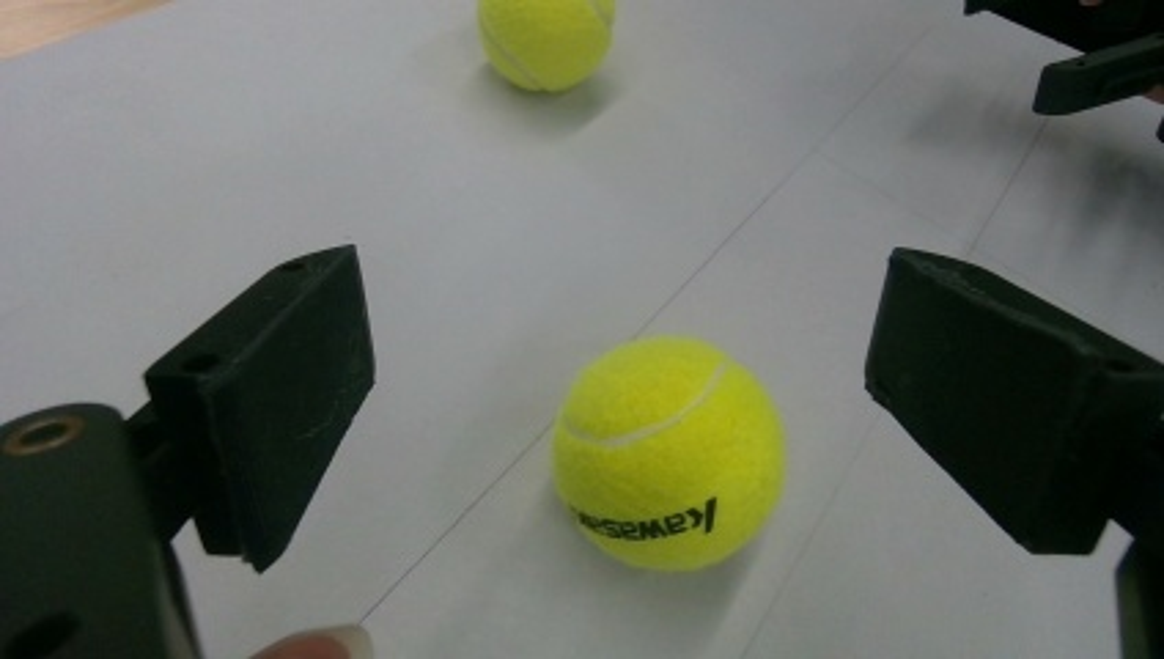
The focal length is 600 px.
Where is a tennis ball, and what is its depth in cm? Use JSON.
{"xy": [668, 432], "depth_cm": 14.8}
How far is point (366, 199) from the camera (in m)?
0.251
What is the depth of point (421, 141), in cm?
27.5
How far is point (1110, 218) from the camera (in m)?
0.321
